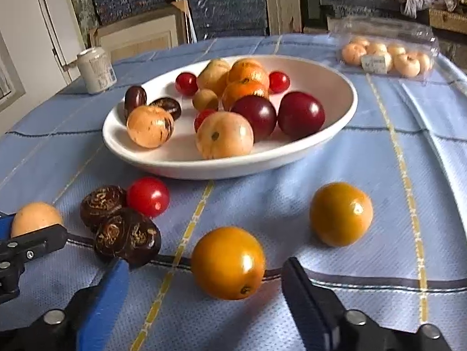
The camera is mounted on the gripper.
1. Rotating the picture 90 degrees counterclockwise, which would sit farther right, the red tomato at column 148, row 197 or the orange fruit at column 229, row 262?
the orange fruit
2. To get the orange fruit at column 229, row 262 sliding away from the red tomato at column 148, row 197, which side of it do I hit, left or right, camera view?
left
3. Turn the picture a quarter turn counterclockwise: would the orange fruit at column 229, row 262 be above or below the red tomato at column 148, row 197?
above
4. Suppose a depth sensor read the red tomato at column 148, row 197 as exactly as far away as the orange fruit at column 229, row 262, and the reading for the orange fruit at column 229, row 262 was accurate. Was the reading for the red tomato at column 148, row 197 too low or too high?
too low
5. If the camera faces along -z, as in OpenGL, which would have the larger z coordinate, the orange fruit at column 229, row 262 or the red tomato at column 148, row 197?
the orange fruit
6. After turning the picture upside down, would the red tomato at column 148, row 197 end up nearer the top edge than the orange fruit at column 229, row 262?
no
